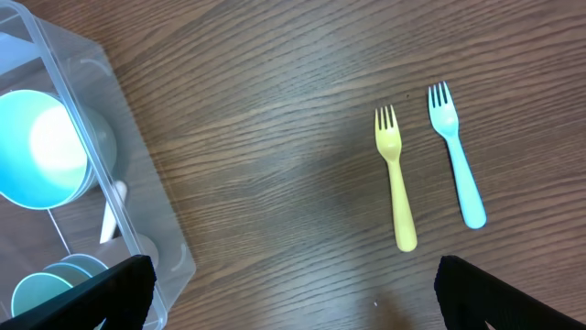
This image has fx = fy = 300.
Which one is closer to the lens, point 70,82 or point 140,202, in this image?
Point 70,82
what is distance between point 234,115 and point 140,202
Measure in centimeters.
13.9 centimeters
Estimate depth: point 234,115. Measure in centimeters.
33.3 centimeters
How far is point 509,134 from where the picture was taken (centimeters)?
30.2 centimeters
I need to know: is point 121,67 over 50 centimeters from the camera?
No
